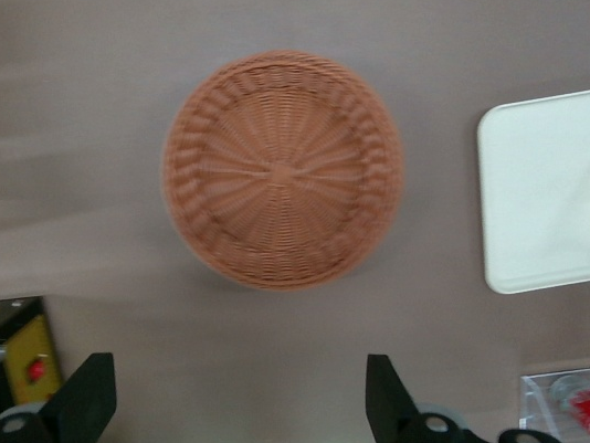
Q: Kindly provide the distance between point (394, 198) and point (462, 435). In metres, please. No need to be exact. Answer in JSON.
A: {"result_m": 0.45}
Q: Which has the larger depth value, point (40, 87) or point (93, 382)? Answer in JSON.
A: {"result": "point (40, 87)"}
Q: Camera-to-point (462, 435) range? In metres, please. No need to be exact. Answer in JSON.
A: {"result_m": 0.10}
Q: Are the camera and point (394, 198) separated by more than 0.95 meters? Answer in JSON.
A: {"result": false}
